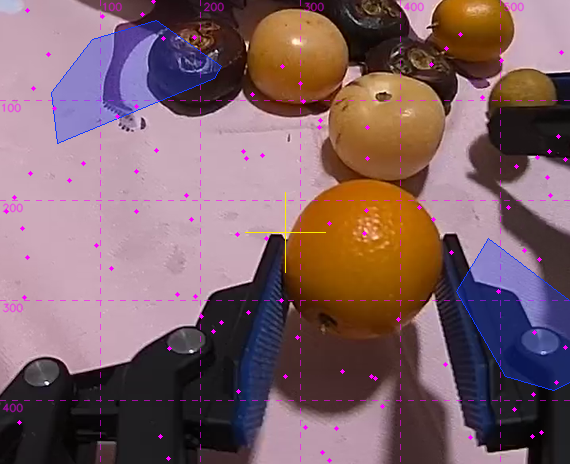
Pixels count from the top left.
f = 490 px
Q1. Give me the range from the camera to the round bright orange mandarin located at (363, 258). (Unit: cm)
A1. 10.0 cm

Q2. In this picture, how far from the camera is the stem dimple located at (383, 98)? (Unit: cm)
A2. 16.1 cm

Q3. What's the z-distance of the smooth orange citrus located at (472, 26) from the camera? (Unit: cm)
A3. 19.7 cm

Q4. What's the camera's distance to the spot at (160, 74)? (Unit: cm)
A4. 18.1 cm

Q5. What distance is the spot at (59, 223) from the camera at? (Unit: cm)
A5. 15.7 cm

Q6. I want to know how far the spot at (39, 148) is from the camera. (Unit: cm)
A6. 17.3 cm

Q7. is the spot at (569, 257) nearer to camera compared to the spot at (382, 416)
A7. no

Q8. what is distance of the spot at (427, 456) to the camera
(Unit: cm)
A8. 12.7 cm

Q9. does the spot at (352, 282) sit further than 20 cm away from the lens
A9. no

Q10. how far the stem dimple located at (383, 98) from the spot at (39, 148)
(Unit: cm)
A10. 13.3 cm

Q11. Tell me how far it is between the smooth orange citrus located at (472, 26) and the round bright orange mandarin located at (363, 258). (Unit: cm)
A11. 15.5 cm

